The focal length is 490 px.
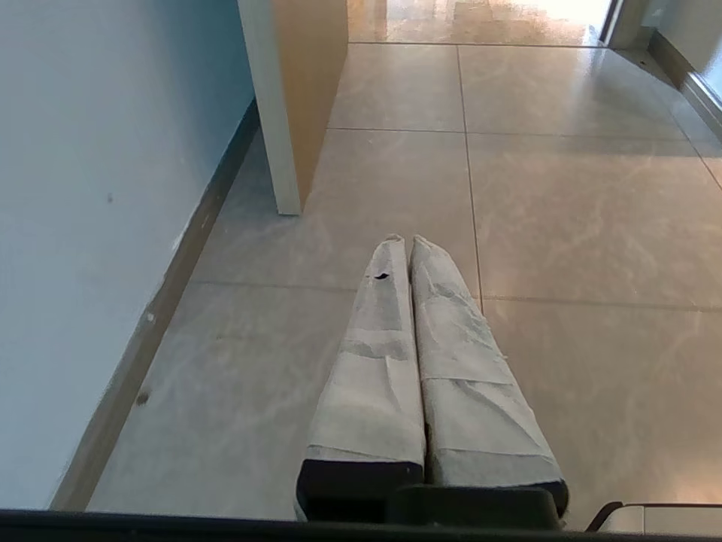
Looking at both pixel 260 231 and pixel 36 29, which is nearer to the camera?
pixel 36 29

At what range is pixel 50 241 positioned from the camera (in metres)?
0.633

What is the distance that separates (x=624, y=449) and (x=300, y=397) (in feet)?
1.727

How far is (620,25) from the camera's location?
1733 millimetres

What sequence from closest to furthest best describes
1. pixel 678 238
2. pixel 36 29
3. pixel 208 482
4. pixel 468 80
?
pixel 36 29, pixel 208 482, pixel 678 238, pixel 468 80

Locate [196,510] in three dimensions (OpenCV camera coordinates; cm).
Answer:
(-24.2, 35.0, 70.6)

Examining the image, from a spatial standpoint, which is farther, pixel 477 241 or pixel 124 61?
pixel 477 241

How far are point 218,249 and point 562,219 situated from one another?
0.794m

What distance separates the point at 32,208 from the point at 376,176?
2.694 feet

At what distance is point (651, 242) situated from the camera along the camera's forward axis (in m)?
1.077

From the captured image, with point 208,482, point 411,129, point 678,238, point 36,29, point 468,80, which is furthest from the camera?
point 468,80

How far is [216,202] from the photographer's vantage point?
116.2 cm

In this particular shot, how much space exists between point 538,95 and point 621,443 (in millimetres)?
1156

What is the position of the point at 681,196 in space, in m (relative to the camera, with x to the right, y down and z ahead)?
(0.781, -0.183, 1.192)

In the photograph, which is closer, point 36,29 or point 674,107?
point 36,29

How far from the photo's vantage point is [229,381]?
857 millimetres

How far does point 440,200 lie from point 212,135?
22.33 inches

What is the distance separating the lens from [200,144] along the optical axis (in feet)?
3.588

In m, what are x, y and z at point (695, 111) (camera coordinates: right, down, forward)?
(1.005, -0.481, 1.470)

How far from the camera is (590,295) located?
0.978 metres

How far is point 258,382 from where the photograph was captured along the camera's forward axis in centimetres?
85.6

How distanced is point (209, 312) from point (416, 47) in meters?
1.350

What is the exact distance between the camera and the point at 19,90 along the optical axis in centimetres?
57.0
